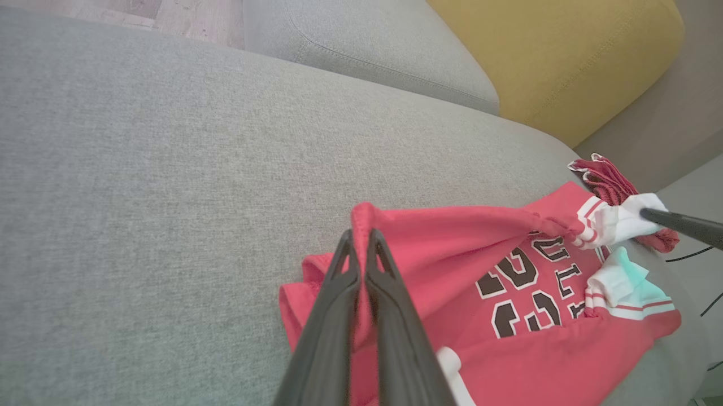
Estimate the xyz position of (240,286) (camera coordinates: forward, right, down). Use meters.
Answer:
(0.142, -0.062, 0.037)

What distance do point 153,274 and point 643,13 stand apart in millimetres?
878

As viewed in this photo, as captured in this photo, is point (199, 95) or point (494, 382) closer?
point (494, 382)

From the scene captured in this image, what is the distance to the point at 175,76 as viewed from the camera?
8.29 inches

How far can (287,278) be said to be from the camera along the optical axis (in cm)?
15.4

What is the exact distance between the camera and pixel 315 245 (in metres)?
0.173

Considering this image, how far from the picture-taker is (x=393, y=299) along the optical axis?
0.237 feet

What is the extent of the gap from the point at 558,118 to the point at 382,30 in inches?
19.51

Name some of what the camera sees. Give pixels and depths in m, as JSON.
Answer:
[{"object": "yellow cushion", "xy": [554, 56], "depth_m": 0.621}]

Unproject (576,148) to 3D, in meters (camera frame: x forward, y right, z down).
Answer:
(0.837, 0.669, -0.211)

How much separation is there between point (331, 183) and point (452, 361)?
0.454ft

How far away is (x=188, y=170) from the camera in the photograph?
167mm

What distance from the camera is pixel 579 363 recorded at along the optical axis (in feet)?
0.668

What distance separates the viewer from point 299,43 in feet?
1.460

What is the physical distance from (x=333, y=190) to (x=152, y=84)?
0.155 m

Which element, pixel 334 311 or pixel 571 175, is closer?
pixel 334 311

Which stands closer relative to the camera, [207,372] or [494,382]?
[207,372]

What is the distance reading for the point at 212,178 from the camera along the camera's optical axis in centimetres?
17.0
